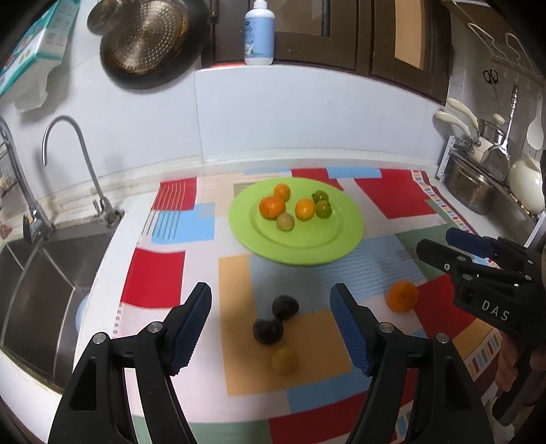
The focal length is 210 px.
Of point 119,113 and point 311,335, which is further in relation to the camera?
point 119,113

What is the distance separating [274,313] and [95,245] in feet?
1.258

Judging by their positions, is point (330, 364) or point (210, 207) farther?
point (210, 207)

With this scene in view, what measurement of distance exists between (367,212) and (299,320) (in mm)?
253

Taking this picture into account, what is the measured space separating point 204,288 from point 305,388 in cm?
15.0

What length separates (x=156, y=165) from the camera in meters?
0.402

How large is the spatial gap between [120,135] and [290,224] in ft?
1.328

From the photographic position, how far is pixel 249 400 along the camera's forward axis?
0.491 feet

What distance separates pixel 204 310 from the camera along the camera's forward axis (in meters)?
0.098

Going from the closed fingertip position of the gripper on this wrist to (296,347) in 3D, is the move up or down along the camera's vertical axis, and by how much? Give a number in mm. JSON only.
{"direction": "down", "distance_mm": 85}

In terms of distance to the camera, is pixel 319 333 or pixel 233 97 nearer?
pixel 319 333

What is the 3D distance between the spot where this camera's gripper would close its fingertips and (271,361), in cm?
10.8

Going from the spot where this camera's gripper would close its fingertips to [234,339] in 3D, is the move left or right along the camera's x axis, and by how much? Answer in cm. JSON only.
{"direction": "left", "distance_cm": 3.8}

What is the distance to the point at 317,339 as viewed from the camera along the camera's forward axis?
199mm

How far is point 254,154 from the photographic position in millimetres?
436

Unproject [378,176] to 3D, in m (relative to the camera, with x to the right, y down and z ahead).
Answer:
(0.276, -0.140, 0.470)

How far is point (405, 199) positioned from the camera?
0.415 meters

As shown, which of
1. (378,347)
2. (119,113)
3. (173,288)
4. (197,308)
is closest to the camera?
(378,347)

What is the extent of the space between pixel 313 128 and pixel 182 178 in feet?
1.005

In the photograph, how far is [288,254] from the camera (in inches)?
10.70

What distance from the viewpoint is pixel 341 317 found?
0.094 m

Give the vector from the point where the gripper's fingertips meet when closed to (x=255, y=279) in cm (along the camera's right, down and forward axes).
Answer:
(-1.9, 2.5, 12.8)

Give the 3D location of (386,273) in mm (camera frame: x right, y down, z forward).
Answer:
(166, 60, 263)

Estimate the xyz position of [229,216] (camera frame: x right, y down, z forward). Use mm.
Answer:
(-64, -24, 320)

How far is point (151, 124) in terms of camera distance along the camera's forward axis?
34.0 centimetres

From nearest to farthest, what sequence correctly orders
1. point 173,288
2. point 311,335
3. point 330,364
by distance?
point 330,364 → point 311,335 → point 173,288

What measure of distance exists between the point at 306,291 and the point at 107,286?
11.26 inches
